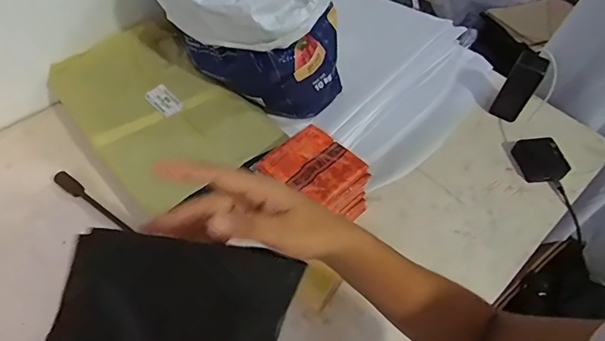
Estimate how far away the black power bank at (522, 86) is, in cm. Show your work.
Edges: (538, 54), (501, 119)
Actual size ≈ 14.1 cm
Apparent size = √((538 - 501)² + (119 - 54)²) = 75 px
Focal length ≈ 430 px
Distance from the camera = focal length × actual size / apparent size = 430 × 14.1 / 75 = 80.8 cm
